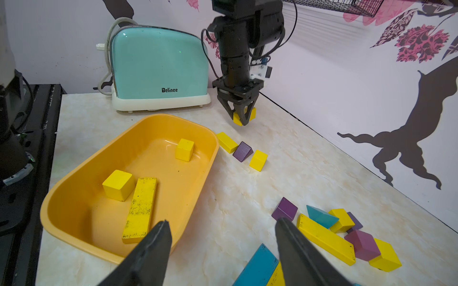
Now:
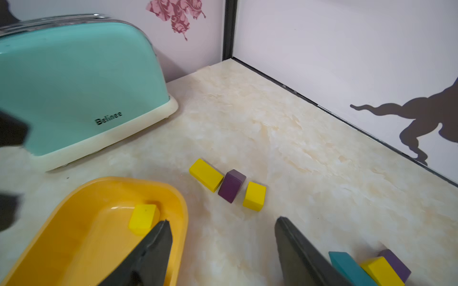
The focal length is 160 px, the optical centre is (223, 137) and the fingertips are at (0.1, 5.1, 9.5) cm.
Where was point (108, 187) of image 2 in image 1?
[167, 122]
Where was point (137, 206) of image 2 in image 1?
[181, 140]
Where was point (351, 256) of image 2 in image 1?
[322, 210]
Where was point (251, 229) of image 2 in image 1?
[253, 179]
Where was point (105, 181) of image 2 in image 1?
[167, 116]
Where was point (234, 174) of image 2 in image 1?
[245, 145]
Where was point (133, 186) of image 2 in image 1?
[184, 125]
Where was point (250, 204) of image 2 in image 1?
[255, 163]
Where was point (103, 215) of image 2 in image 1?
[156, 143]
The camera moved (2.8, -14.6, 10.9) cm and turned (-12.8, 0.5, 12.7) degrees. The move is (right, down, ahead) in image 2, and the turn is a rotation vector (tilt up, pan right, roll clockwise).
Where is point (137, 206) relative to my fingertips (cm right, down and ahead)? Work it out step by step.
Match in image 1: (181, 140)
Lens distortion: small
Corrected for the turn = (181, 140) rotated by (12.8, -0.5, -12.7) degrees = (177, 114)
Shift in y = 114 − 206 = -92 px
Pixels from centre = 114 − 137 = -23 px
Depth = (focal length × move down − pixels from centre × move ahead) / shift = (160 × (-14.6) − (-23) × 10.9) / (-92) = (-2336 − (-250.7)) / (-92) = -2085.3 / (-92) = 22.7 cm
Right of the camera ≈ -12.1 cm
Down from the camera ≈ 9.1 cm
Offset = (right, down, depth) − fingertips = (-12.1, 9.1, 22.7) − (0.1, 5.1, 9.5) = (-12.2, 4.0, 13.2) cm
Between the fingers? no
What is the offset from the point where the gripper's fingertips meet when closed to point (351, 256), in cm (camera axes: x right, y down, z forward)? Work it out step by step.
Match in image 1: (322, 210)
Lens distortion: small
Corrected for the turn = (322, 210) rotated by (12.8, -0.5, -12.7) degrees = (323, 149)
Shift in y = 149 − 256 = -107 px
Pixels from centre = 149 − 137 = 12 px
Depth = (focal length × move down − pixels from centre × move ahead) / shift = (160 × (-14.6) − 12 × 10.9) / (-107) = (-2336 − 130.8) / (-107) = -2466.8 / (-107) = 23.1 cm
Right of the camera ≈ 18.6 cm
Down from the camera ≈ 16.0 cm
Offset = (right, down, depth) − fingertips = (18.6, 16.0, 23.1) − (0.1, 5.1, 9.5) = (18.5, 10.9, 13.6) cm
Between the fingers? no
